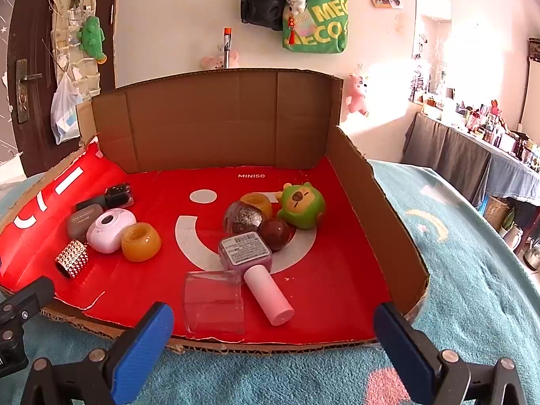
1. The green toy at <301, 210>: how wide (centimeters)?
4.0 centimeters.
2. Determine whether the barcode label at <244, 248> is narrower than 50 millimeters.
Yep.
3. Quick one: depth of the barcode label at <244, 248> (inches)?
7.0 inches.
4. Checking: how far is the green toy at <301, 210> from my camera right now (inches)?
8.4 inches.
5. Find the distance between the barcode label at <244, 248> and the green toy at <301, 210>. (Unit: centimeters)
6.6 centimeters.
